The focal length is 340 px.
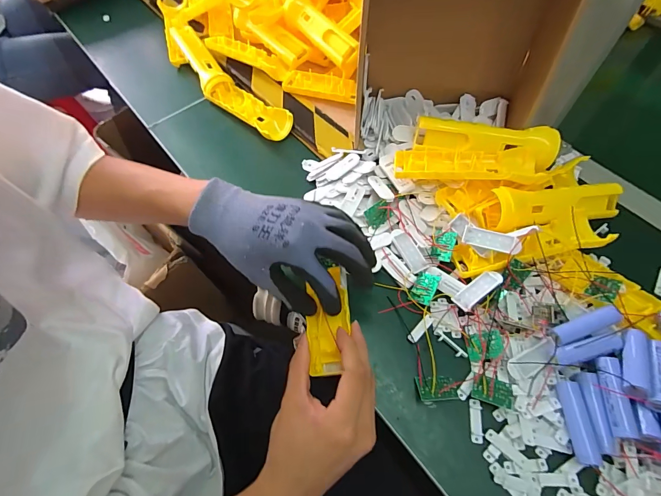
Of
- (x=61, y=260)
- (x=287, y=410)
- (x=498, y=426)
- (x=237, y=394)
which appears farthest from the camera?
(x=237, y=394)

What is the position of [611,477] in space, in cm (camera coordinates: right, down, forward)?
(23.8, 19.4, 29.1)

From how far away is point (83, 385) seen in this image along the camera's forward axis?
1.149 feet

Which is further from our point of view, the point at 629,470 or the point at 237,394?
the point at 237,394

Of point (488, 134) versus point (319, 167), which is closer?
point (488, 134)

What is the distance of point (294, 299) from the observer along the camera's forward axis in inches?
12.63

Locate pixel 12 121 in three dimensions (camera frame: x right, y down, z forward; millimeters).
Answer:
(-258, -103, 280)

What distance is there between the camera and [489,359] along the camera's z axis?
0.344m

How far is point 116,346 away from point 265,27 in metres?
0.518

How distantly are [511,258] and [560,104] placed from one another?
0.220m

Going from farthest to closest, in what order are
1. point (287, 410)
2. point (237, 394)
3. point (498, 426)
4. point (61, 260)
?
point (237, 394) → point (61, 260) → point (498, 426) → point (287, 410)

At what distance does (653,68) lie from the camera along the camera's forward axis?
0.635 metres

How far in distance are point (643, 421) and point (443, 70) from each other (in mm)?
411

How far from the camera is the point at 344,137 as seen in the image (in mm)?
486

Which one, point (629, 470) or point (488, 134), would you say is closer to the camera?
point (629, 470)

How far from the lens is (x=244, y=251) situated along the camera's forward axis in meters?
0.289

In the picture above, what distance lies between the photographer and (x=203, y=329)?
489 mm

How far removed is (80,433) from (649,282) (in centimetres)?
60.4

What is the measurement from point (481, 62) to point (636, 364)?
0.355 metres

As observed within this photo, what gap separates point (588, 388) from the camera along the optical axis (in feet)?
1.007

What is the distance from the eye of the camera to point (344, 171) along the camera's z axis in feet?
1.462

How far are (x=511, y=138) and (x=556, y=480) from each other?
0.342 meters

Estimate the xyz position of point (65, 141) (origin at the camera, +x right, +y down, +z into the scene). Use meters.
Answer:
(-0.257, -0.103, 0.334)
